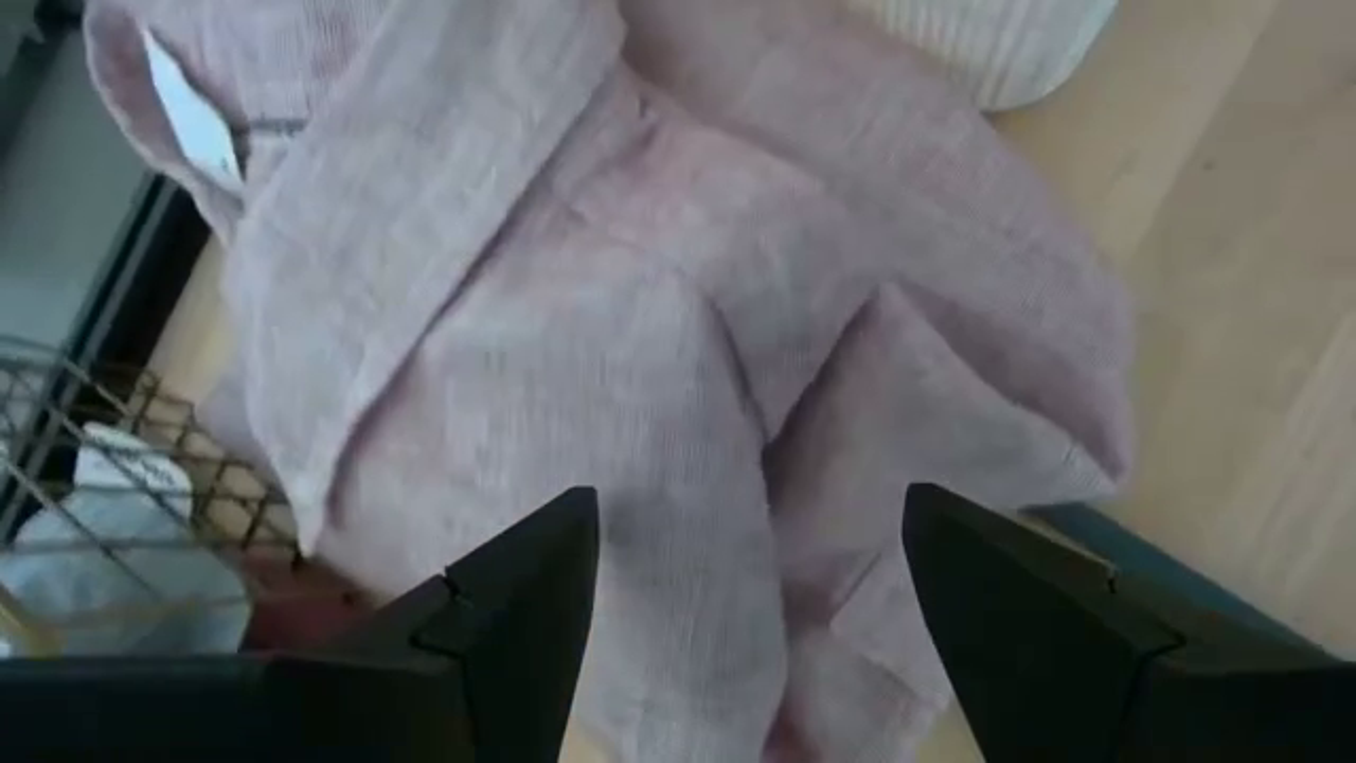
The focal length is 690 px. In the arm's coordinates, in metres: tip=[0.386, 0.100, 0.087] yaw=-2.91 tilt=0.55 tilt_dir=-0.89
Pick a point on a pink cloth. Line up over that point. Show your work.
Pink cloth: pixel (821, 255)
Going straight down, the gripper lands at: (750, 507)
Gap right in the image ≈ 0.014 m
Gap up in the image ≈ 0.040 m
Image right, in the arm's axes = (cos(yaw), sin(yaw)) = (cos(-2.91), sin(-2.91)) = (-0.973, -0.230)
Image up, in the arm's axes = (-sin(yaw), cos(yaw)) = (0.230, -0.973)
Move = gap right · image right + gap up · image up = 0.014 · (-0.973, -0.230) + 0.040 · (0.230, -0.973) = (-0.004, -0.042) m
New position = tip + move = (0.386, 0.100) + (-0.004, -0.042) = (0.382, 0.058) m
Distance to move = √((-0.004)² + (-0.042)²) = 0.042 m
Lined up to begin with (within 0.02 m)? 0.042 ≥ 0.02, so no
